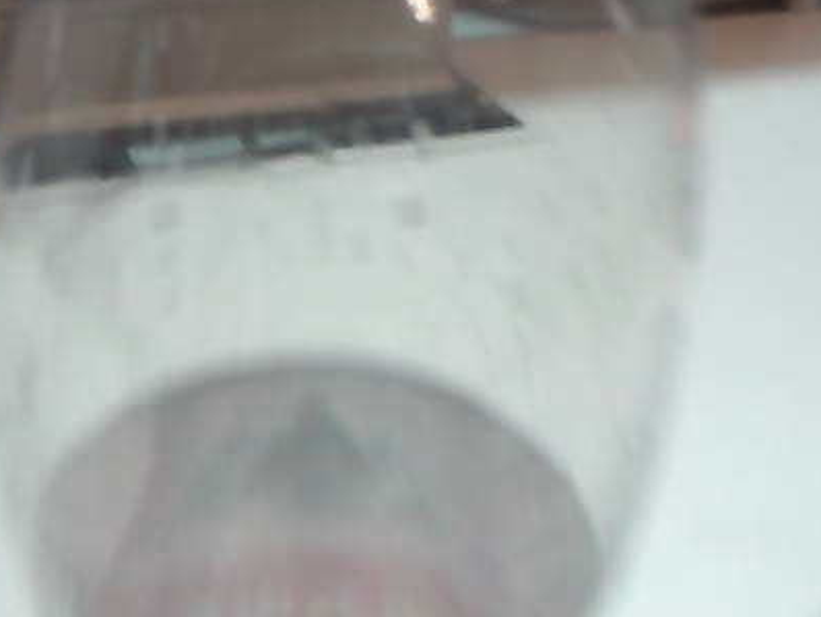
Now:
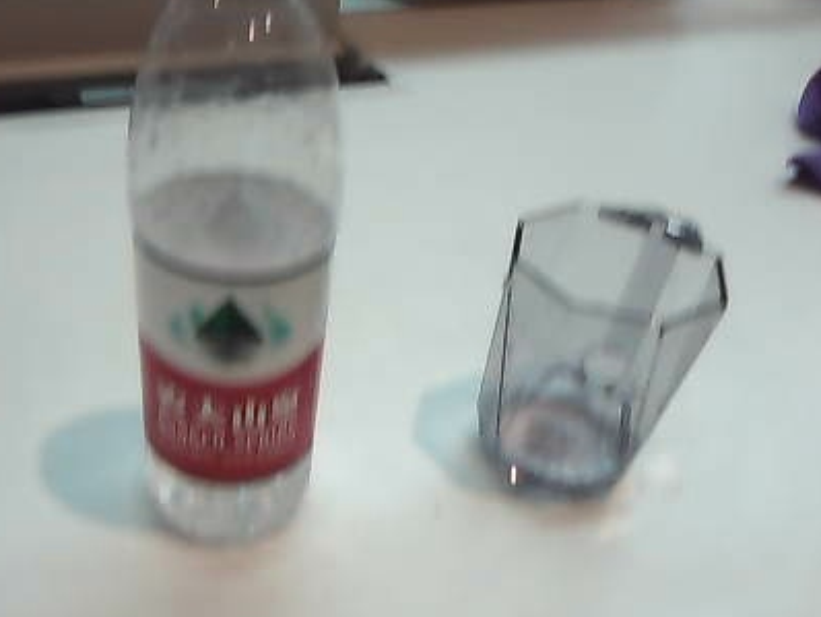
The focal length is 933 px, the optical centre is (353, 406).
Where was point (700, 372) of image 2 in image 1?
out of view
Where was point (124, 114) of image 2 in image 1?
[158, 178]
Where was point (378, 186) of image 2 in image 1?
[521, 280]
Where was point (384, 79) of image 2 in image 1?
[514, 122]
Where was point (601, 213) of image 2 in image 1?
out of view
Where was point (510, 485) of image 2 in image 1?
out of view
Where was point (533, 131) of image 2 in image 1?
[733, 190]
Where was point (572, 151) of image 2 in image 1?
[798, 220]
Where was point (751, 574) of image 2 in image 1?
out of view
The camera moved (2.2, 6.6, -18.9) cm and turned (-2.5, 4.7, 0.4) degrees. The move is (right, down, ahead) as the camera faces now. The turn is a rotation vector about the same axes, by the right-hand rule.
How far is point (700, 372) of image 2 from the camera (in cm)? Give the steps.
Same point in image 1: out of view, so can't triangulate
Depth ≈ 46.7 cm
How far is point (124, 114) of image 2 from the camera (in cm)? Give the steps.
Same point in image 1: (158, 178)
Lens distortion: small
Without the rotation = (158, 178) rotated by (2.5, -4.7, -0.4) degrees = (72, 131)
Shift in x = 72 - 124 = -52 px
Pixels from centre = 72 - 353 = -281 px
Depth = (focal length × move right - pixels from centre × move ahead) / shift = (933 × 2.2 - (-281) × (-18.9)) / (-52) = (2052.6 - 5310.9) / (-52) = -3258.3 / (-52) = 62.7 cm
